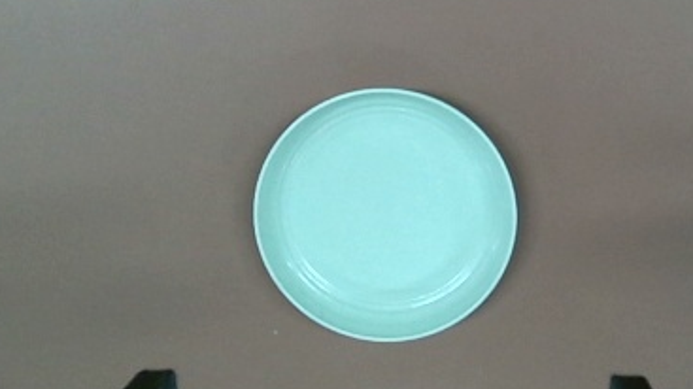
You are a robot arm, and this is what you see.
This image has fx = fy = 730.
### Looking at the picture, what's the actual width of the green plate, in cm? Just the number.
19.9

